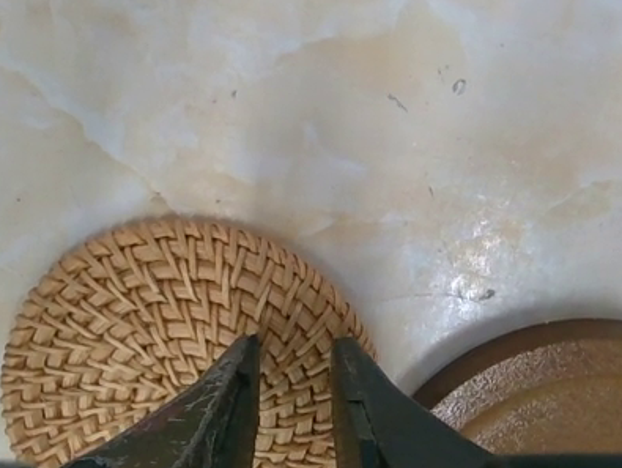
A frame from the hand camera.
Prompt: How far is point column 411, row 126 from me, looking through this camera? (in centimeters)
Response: 14.5 centimeters.

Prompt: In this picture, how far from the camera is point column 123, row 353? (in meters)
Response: 0.154 meters.

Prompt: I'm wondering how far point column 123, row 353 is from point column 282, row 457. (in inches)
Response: 1.9 inches.

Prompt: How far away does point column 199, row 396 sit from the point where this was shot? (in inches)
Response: 3.9 inches.

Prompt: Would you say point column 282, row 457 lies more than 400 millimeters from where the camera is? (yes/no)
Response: No.

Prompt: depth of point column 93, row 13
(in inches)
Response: 5.6 inches.

